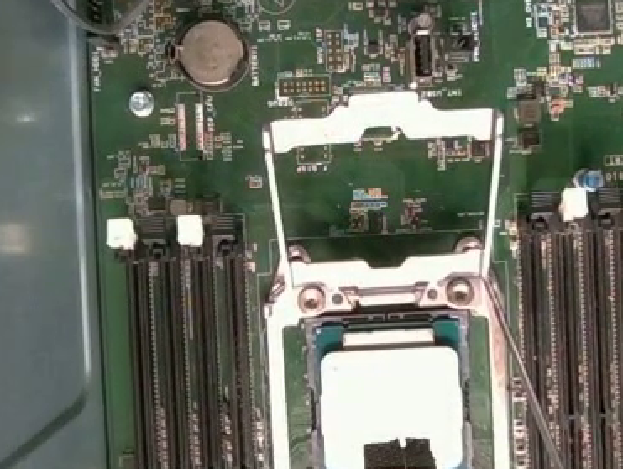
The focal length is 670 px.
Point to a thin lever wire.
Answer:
(523, 374)

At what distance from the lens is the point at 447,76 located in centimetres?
20.9

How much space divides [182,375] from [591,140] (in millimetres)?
151

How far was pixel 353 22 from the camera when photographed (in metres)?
0.210

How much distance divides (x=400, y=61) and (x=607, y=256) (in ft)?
0.296

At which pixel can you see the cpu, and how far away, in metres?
(390, 397), 0.207 metres

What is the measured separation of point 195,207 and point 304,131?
6.1cm

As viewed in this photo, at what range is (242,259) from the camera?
0.698ft

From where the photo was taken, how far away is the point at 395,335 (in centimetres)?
20.8

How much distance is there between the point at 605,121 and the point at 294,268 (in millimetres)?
110

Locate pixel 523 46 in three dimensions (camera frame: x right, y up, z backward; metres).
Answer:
(0.068, 0.061, -0.207)

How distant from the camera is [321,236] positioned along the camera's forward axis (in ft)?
0.703

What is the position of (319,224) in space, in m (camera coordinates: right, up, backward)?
(0.003, 0.003, -0.214)

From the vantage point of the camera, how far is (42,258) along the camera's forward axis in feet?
0.614

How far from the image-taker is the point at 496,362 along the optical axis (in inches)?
8.35

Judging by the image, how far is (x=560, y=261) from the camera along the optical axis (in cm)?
20.7
